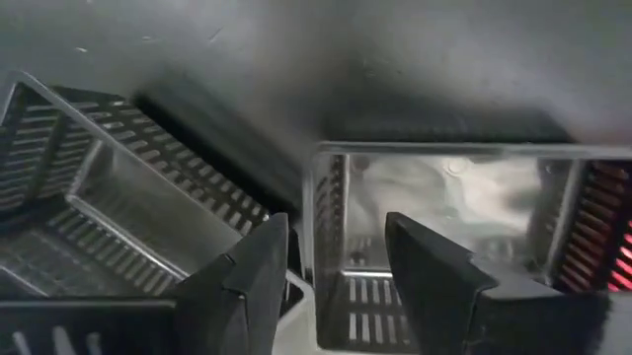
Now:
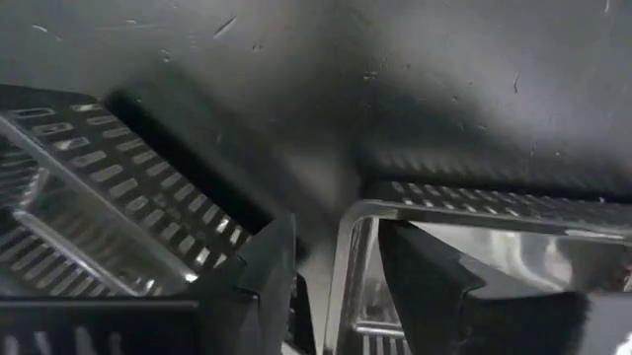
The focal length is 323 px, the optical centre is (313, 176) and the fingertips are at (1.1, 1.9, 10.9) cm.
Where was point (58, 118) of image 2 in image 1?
[101, 109]
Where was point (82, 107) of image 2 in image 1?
[116, 103]
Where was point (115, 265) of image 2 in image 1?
[147, 236]
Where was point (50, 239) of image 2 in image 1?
[95, 216]
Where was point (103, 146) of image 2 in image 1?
[132, 128]
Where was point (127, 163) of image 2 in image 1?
[150, 140]
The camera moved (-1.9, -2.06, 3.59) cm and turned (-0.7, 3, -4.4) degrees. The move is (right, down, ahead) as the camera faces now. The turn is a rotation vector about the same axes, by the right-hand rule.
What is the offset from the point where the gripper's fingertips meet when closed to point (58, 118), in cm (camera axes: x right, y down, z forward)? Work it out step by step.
In image 1: (101, 109)
Lens distortion: small
Without the rotation = (101, 109) rotated by (0.7, -3, 4.4) degrees = (81, 85)
Parallax in y = 85 - 118 = -33 px
Pixels from centre = 85 - 176 = -91 px
Depth = (focal length * move down - pixels from centre * move ahead) / parallax = (323 * (-2.06) - (-91) * 3.59) / (-33) = (-665.38 - (-326.69)) / (-33) = -338.69 / (-33) = 10.3 cm
Right of the camera: about -8.3 cm
Down from the camera: about -1.9 cm
From the fingertips = (right, down, depth) - fingertips = (-8.3, -1.9, 10.3) - (1.1, 1.9, 10.9) = (-9.4, -3.8, -0.6) cm
Between the fingers? no
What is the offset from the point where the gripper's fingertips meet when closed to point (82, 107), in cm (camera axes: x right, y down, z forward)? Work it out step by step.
In image 1: (116, 103)
Lens distortion: small
Without the rotation = (116, 103) rotated by (0.7, -3, 4.4) degrees = (98, 80)
Parallax in y = 80 - 107 = -27 px
Pixels from centre = 80 - 176 = -96 px
Depth = (focal length * move down - pixels from centre * move ahead) / parallax = (323 * (-2.06) - (-96) * 3.59) / (-27) = (-665.38 - (-344.64)) / (-27) = -320.74 / (-27) = 11.9 cm
Right of the camera = (x - centre x) * depth / focal length = (82 - 313) * 11.9 / 323 = -8.5 cm
Down from the camera = (y - centre y) * depth / focal length = (107 - 176) * 11.9 / 323 = -2.5 cm
From the fingertips = (right, down, depth) - fingertips = (-8.5, -2.5, 11.9) - (1.1, 1.9, 10.9) = (-9.6, -4.4, 1.0) cm
Between the fingers? no
